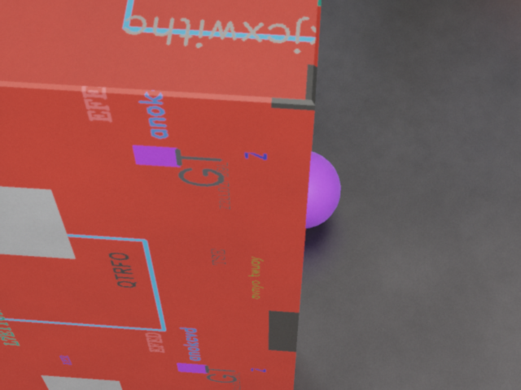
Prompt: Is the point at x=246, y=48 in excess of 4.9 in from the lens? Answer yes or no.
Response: yes

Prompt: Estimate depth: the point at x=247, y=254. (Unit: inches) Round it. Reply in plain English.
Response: Looks like 11 in.

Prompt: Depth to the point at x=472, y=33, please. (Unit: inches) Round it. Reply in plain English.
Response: Depth: 23 in.

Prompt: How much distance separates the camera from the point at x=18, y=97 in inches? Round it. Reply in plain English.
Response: I'd say 8 in.

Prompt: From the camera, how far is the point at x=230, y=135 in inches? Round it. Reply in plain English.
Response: Around 9 in.

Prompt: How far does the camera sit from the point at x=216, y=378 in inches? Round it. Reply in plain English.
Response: Roughly 14 in.

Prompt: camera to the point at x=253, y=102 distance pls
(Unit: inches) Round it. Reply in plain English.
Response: Roughly 8 in.

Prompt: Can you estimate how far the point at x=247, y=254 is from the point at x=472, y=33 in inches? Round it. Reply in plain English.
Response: Roughly 14 in.

